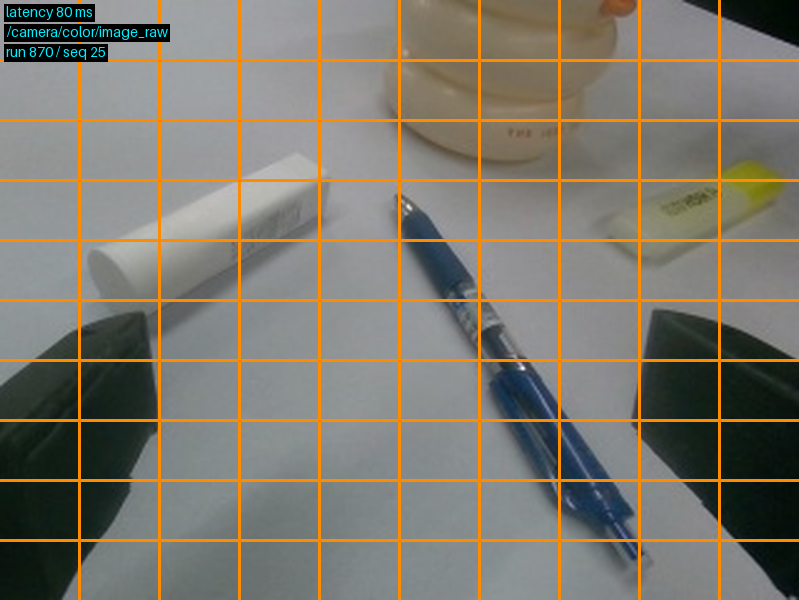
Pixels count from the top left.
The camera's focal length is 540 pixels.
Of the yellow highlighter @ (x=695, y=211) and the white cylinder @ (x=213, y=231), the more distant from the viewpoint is the yellow highlighter.
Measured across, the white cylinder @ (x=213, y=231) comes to 2.3 cm.
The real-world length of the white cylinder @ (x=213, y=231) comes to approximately 9.0 cm.
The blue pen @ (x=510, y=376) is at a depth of 16.5 cm.
